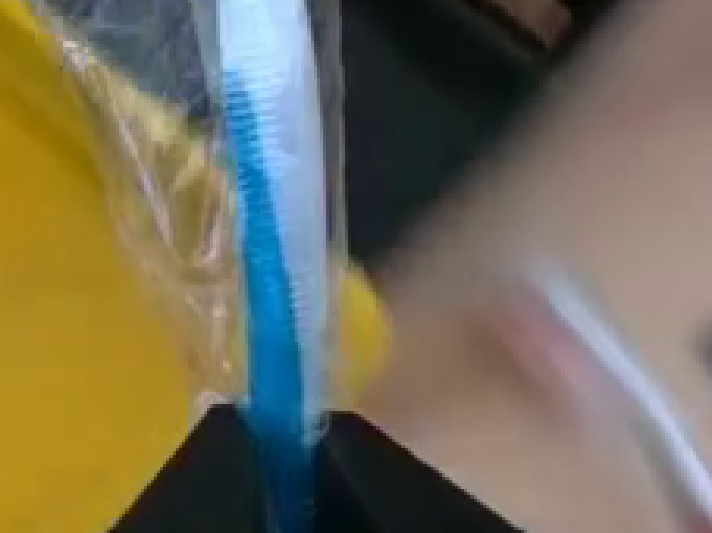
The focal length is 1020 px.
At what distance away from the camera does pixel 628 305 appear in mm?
265

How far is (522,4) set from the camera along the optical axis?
0.884ft

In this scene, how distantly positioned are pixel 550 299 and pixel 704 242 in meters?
0.04

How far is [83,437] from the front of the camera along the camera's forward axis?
235 mm

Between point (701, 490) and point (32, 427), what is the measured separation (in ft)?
0.52

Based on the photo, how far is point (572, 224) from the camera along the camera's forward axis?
0.27 m

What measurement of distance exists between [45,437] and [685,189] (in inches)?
6.82

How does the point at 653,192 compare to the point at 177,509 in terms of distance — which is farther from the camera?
the point at 653,192

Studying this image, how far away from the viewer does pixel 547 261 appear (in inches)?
10.50

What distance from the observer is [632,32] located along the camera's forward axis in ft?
0.95

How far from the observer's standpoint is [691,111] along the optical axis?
0.28 metres

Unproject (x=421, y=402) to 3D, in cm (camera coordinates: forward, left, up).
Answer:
(25.2, -1.5, -3.3)

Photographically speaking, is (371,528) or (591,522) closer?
(371,528)

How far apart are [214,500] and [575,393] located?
0.19 meters

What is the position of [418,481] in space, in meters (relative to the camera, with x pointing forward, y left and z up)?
(0.088, -0.005, -0.018)

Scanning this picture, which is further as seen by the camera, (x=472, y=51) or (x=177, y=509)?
(x=472, y=51)

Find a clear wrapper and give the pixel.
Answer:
(261, 123)

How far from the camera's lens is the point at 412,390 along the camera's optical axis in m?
0.25
